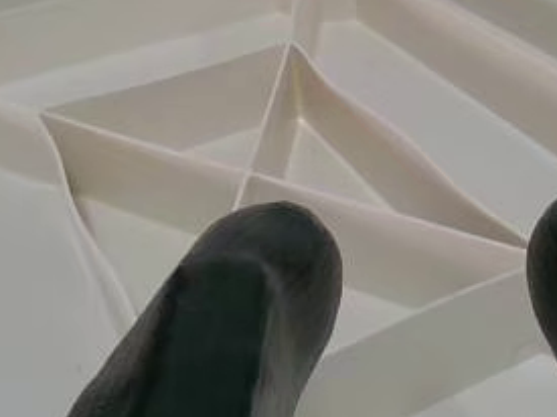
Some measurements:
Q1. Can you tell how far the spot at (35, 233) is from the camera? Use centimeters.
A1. About 27.0 centimeters

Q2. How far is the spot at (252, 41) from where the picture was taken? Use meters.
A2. About 0.393 meters

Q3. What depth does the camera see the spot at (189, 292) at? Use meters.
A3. About 0.074 meters

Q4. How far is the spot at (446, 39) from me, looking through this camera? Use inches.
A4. About 14.1 inches

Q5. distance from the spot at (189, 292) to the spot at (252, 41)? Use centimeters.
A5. About 33.0 centimeters

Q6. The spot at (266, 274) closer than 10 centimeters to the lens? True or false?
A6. True

